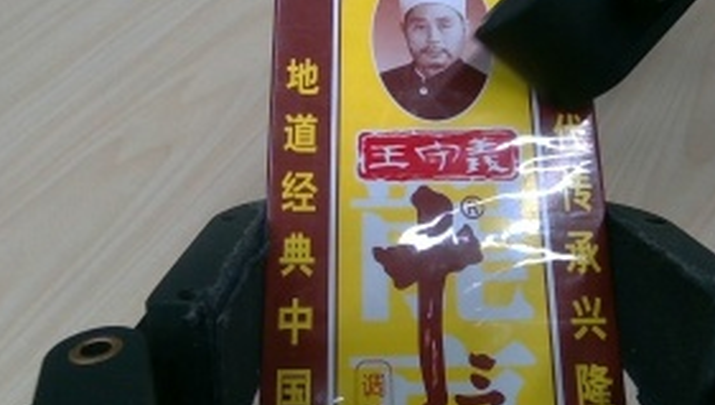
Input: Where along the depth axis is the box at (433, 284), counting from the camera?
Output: 8.1 cm
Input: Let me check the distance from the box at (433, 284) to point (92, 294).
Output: 15.3 cm
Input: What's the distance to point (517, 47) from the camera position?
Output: 9.0 cm
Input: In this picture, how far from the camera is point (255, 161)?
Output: 21.3 cm
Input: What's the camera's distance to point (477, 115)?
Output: 8.7 cm
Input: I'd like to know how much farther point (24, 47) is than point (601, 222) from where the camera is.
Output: 19.2 cm
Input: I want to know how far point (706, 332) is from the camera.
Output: 6.5 cm
